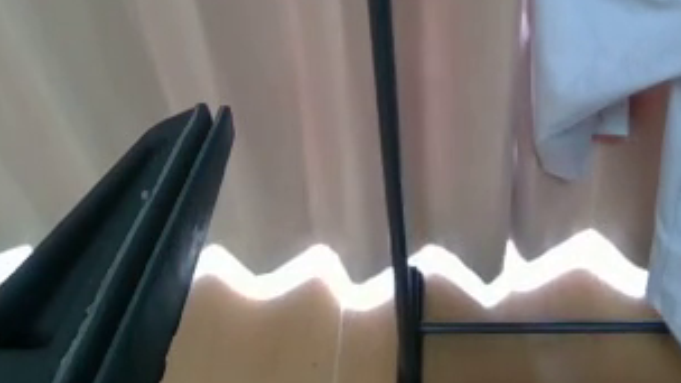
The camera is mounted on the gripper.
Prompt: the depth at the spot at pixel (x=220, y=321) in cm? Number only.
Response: 130.0

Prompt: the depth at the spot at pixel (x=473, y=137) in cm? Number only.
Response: 105.2

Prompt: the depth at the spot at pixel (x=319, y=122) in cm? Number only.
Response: 109.7

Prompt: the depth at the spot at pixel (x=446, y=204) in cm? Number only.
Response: 120.0

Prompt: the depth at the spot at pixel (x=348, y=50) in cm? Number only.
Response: 95.8

